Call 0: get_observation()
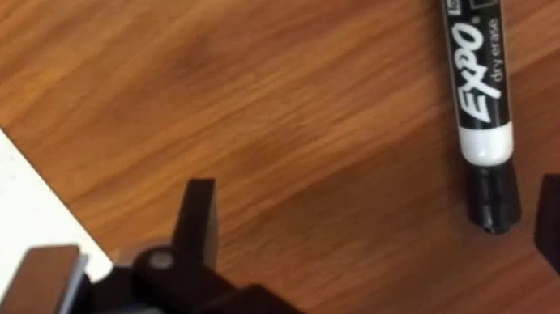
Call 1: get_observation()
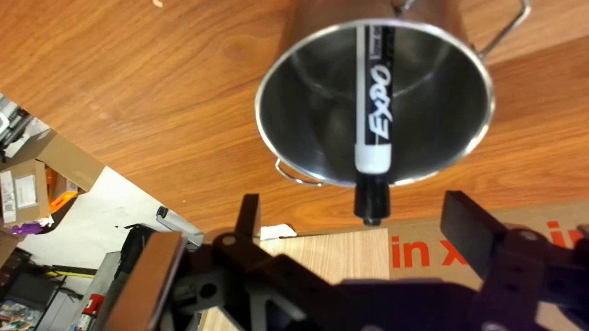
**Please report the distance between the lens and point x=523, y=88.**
19.6 cm

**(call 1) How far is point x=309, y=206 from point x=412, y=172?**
19.0 cm

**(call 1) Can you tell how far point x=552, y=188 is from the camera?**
25.7 cm

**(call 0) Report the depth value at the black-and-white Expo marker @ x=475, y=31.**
18.8 cm

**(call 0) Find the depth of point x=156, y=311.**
10.9 cm

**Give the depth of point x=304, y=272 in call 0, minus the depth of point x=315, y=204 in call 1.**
-9.5 cm

